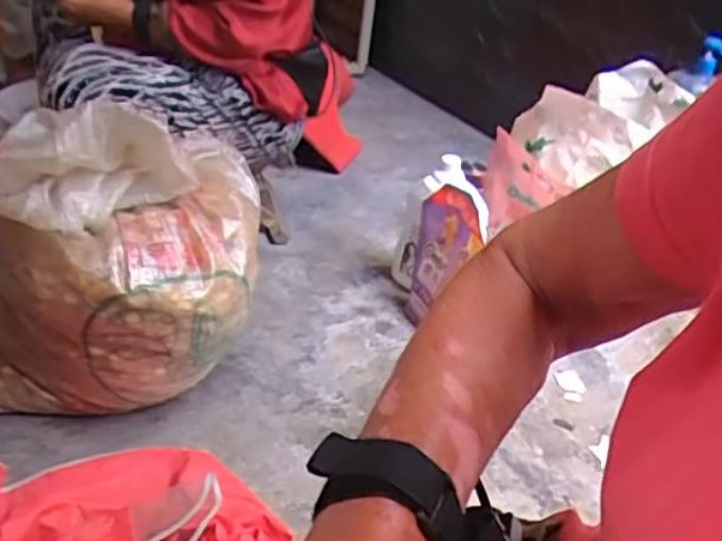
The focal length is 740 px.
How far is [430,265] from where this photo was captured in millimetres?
1293

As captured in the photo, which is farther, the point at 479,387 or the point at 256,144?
the point at 256,144

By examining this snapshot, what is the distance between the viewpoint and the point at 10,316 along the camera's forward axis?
957 millimetres

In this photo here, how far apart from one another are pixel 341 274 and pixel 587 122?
0.547 meters

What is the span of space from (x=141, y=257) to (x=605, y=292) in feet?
2.075

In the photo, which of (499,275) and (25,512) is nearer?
(499,275)

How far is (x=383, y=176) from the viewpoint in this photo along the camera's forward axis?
184.3 centimetres

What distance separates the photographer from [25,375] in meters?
1.005

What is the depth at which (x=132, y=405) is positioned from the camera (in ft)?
3.353

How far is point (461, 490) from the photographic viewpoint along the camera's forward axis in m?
0.306

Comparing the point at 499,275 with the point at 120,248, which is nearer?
the point at 499,275

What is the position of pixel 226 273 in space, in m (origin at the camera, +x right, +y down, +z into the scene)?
(-0.169, 0.004, 0.928)

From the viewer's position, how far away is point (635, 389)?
1.020ft

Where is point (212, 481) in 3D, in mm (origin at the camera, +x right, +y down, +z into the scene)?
(-186, 265, 921)

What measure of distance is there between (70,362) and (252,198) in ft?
1.040

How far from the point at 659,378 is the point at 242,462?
79.5 centimetres

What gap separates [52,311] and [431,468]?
0.709 m

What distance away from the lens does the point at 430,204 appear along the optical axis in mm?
1278

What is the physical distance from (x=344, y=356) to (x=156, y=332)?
0.397m

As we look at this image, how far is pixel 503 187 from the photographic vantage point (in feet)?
4.551

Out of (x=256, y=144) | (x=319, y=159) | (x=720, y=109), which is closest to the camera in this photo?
(x=720, y=109)

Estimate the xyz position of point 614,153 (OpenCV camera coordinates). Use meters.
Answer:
(0.439, -0.202, 1.291)

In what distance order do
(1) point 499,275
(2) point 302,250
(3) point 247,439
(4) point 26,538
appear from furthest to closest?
(2) point 302,250, (3) point 247,439, (4) point 26,538, (1) point 499,275
